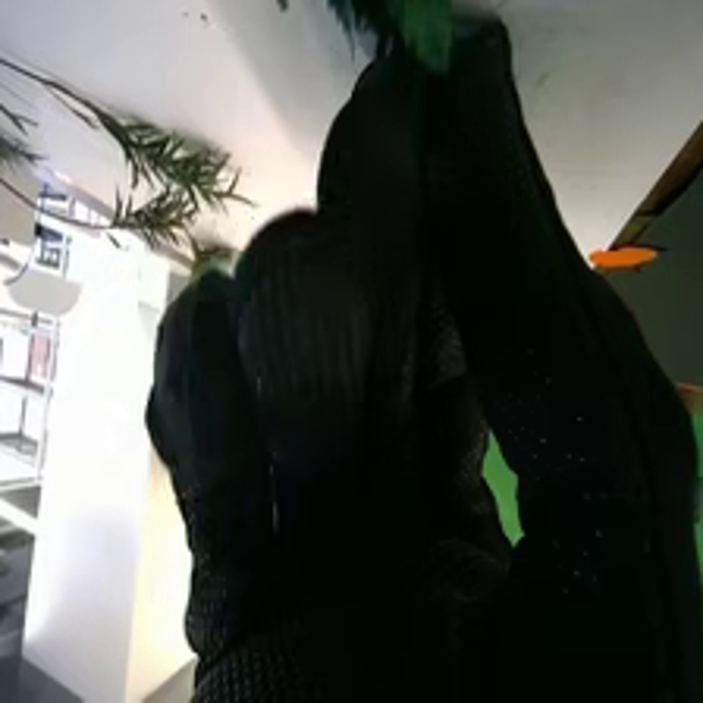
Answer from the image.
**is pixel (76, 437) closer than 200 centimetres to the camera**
Nope.

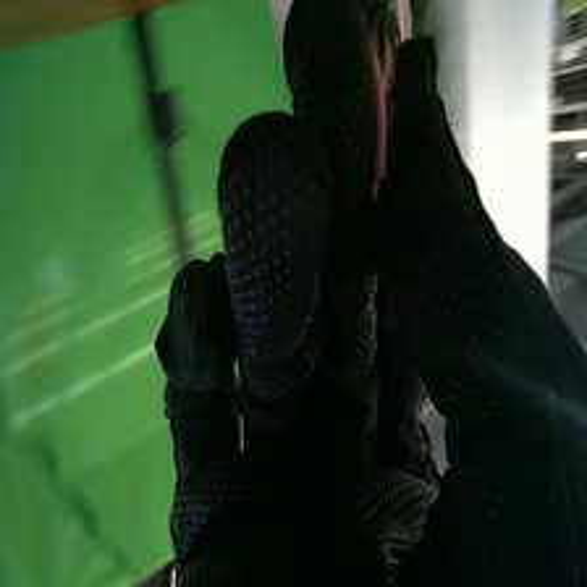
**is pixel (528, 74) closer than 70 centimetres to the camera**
Nope.

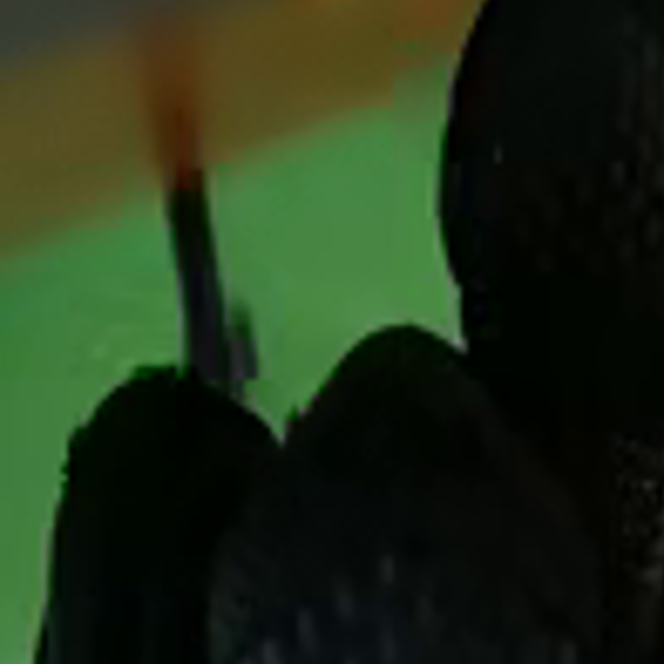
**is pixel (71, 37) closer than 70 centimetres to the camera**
Yep.

